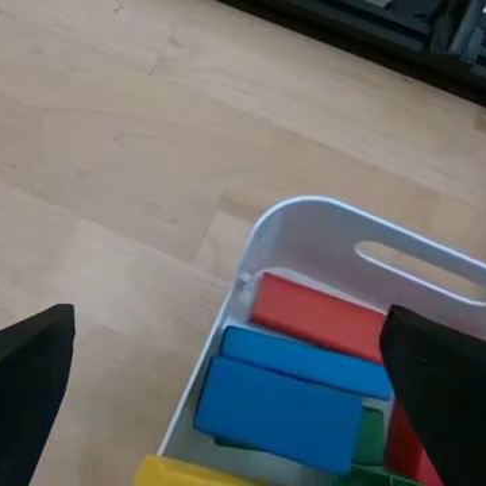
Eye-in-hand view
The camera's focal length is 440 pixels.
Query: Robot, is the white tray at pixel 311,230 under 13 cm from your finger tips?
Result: Yes
